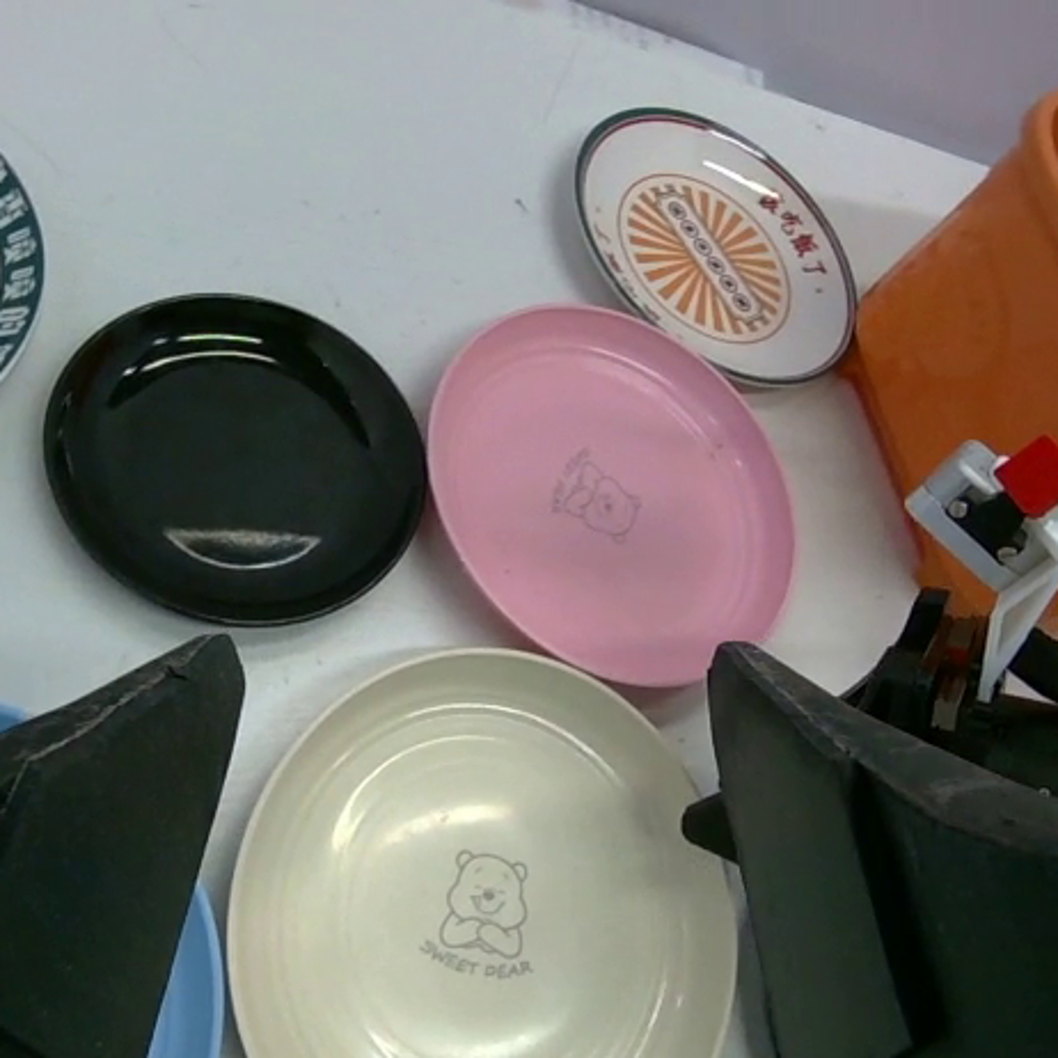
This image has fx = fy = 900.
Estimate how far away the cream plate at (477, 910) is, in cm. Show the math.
Actual span ≈ 19.7 cm
Opposite edges: (234, 874), (722, 874)
Span in the image = 722 − 234 = 488 px
Distance = focal length × actual span ÷ span in the image = 900 × 19.7 ÷ 488 = 36.3 cm
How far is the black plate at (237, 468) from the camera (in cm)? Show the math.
Actual span ≈ 14.8 cm
Opposite edges: (46, 460), (422, 460)
Span in the image = 422 − 46 = 376 px
Distance = focal length × actual span ÷ span in the image = 900 × 14.8 ÷ 376 = 35.4 cm
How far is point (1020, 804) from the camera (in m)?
0.079
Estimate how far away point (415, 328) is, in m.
0.441
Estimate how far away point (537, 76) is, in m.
0.554
